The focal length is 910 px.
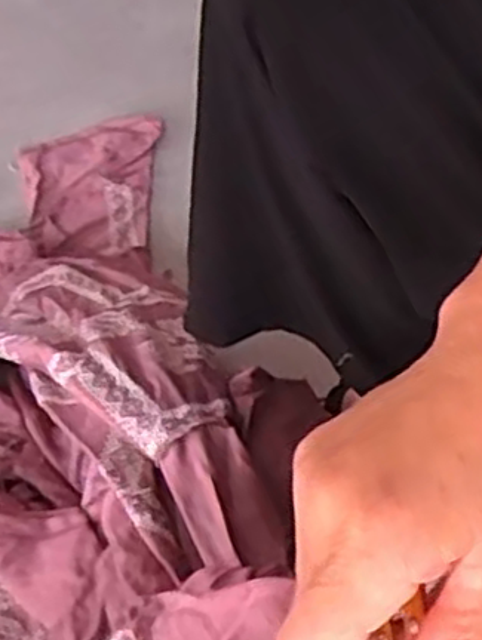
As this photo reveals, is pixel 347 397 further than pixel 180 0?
No

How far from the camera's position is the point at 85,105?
1.03 meters

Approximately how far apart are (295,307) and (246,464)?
0.12 metres

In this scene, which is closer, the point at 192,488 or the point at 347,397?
the point at 192,488

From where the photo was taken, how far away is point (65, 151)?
94.1cm

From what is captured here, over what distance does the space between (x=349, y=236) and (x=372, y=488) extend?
0.872 feet

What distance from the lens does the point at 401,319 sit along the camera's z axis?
518mm

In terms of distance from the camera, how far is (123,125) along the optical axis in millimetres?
961

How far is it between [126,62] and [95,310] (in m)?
0.48

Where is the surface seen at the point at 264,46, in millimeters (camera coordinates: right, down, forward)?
(11, -119, 393)

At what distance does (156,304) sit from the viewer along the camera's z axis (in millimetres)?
691

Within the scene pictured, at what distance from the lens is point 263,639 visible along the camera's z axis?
0.38 metres

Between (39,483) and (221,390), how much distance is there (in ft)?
0.46

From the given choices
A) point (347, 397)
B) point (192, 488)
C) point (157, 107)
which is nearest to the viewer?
point (192, 488)

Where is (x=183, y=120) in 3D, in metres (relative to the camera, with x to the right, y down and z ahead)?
(-0.061, -0.216, 0.990)

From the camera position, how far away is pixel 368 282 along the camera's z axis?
1.677 ft

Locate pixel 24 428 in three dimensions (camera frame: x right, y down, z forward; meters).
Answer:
(-0.148, 0.075, 0.663)

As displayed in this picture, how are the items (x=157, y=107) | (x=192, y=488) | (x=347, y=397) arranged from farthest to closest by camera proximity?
(x=157, y=107)
(x=347, y=397)
(x=192, y=488)

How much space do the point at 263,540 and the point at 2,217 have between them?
19.87 inches

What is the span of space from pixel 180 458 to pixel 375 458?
31.2 cm

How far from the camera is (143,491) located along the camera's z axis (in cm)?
54.6

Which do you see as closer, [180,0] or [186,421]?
[186,421]

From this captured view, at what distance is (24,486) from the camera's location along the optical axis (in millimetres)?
636
